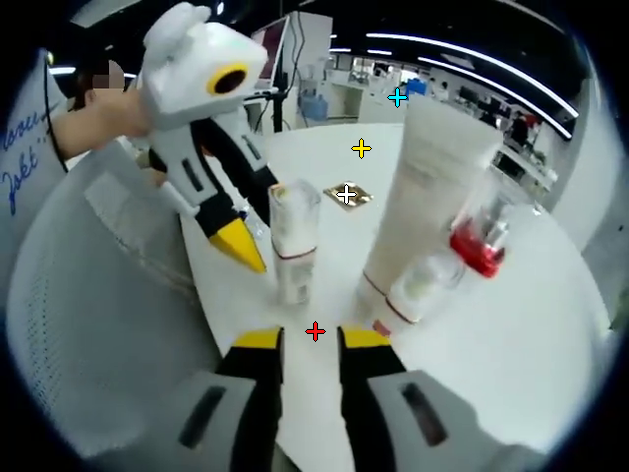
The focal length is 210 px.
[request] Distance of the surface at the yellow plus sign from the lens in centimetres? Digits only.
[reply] 49.9
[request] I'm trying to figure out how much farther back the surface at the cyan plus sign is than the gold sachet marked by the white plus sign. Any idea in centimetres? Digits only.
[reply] 174.6
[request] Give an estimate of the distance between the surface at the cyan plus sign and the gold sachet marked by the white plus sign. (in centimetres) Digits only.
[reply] 265.6
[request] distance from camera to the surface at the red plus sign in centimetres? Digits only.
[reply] 17.7
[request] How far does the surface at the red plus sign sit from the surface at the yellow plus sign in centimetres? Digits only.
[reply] 46.7
